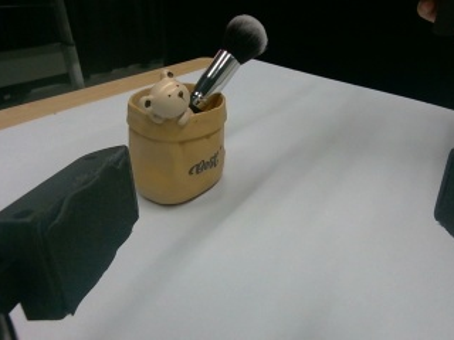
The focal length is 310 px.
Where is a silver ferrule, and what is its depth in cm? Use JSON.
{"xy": [223, 67], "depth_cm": 25.0}
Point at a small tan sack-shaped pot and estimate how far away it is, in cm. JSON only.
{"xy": [176, 152], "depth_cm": 22.8}
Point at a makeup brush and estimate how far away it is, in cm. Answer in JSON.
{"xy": [244, 38], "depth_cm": 24.4}
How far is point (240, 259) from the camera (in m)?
0.217
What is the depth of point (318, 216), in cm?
26.4
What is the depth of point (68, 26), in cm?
152.3
